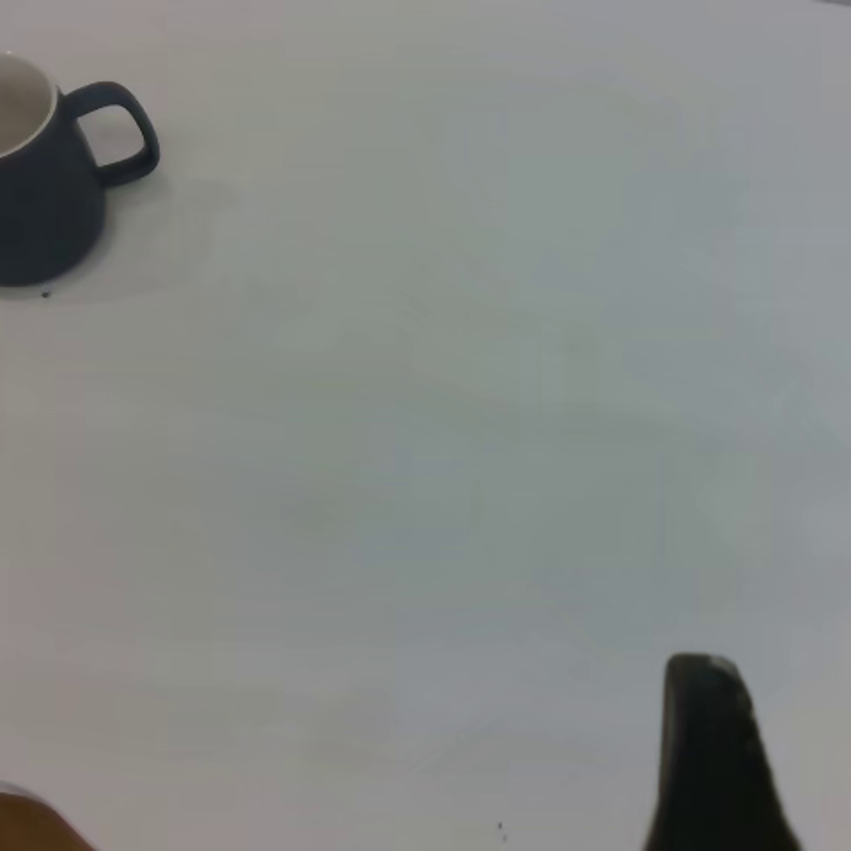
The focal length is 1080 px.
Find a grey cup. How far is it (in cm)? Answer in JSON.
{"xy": [13, 167], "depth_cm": 48.7}
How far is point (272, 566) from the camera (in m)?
0.494
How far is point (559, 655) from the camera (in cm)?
48.4
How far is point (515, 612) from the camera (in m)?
0.492
